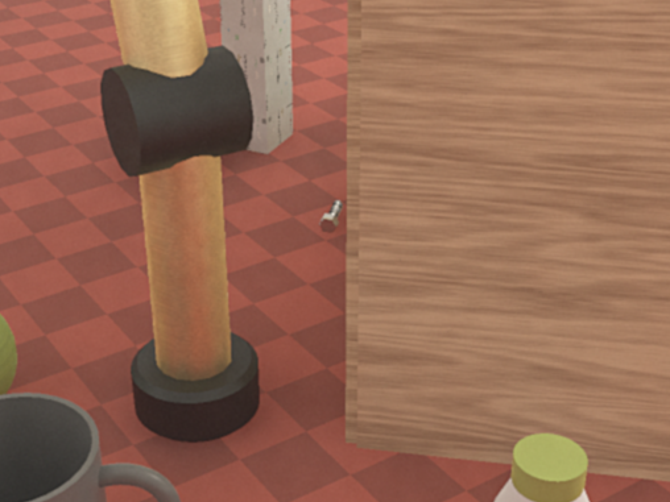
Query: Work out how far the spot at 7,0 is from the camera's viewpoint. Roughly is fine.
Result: The depth is 135 cm.
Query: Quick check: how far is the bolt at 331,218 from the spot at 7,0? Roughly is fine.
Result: I get 68 cm.
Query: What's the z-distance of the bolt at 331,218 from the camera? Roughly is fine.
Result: It's about 86 cm away.
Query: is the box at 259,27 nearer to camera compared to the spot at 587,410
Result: No.
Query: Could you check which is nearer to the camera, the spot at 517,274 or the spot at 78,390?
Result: The spot at 517,274, by the look of it.
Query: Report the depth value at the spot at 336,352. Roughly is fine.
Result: Its depth is about 73 cm.
